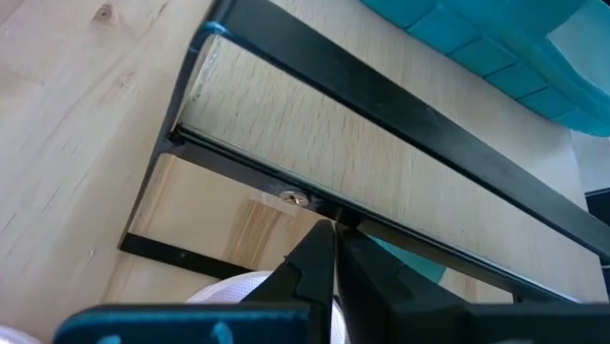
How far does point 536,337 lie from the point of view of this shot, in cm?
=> about 3.5 centimeters
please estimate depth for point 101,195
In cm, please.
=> about 18.8 centimeters
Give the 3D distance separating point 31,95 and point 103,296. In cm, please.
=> about 12.0 centimeters
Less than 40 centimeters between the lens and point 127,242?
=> yes
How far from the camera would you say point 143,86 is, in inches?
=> about 8.7 inches
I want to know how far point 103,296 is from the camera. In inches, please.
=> about 6.8 inches
